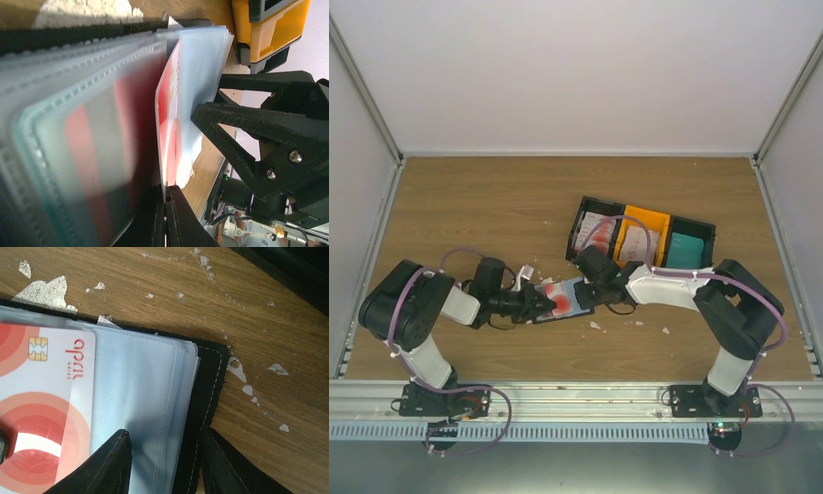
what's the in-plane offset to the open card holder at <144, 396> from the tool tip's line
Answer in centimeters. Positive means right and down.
(-1.0, -2.1)
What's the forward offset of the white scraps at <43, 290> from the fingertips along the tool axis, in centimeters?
4.8
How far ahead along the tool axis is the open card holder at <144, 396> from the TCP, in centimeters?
0.6
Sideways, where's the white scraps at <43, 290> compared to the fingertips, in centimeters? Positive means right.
-6.8
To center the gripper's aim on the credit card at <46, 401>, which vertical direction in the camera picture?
up
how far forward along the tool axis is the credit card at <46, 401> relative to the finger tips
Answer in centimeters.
1.0
